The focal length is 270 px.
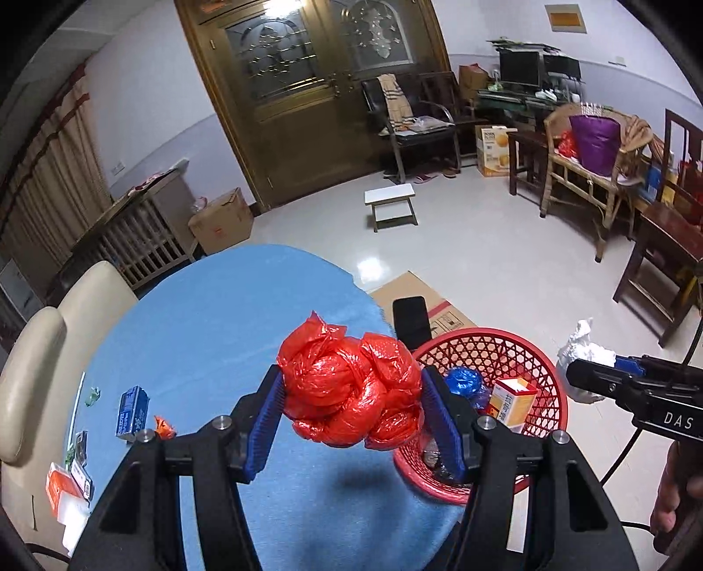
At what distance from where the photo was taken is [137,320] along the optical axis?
22.12 inches

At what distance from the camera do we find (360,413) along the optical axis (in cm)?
10.5

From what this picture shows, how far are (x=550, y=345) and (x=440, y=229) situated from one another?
3.004 ft

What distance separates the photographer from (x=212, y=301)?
50.3cm

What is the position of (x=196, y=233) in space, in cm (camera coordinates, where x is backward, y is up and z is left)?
(-192.8, 56.9, 127.9)

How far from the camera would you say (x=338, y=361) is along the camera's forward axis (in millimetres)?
112

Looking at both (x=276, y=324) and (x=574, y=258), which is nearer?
(x=276, y=324)

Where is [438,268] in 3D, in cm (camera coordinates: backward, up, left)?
(-126.5, 16.5, -42.9)

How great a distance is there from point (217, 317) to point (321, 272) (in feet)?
0.699

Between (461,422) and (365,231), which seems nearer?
(461,422)

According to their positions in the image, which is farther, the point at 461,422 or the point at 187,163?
the point at 187,163

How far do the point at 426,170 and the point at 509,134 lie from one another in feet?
3.158

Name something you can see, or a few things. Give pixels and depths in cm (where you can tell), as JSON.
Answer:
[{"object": "blue tablecloth", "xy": [211, 333], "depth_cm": 43.4}, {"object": "white stool", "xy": [390, 204], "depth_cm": 153.1}, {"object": "crumpled red plastic bag", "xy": [352, 386], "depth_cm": 11.1}, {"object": "orange scrap", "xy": [162, 428], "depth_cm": 28.0}, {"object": "red mesh basket", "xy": [540, 364]}, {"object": "cream chair", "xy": [39, 351]}]

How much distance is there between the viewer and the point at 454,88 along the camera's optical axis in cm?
182.7

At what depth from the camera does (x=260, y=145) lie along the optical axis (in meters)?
2.037

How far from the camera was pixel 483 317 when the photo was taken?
993 mm

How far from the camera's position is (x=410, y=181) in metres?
2.068

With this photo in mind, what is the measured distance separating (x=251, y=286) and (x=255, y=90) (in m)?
2.239
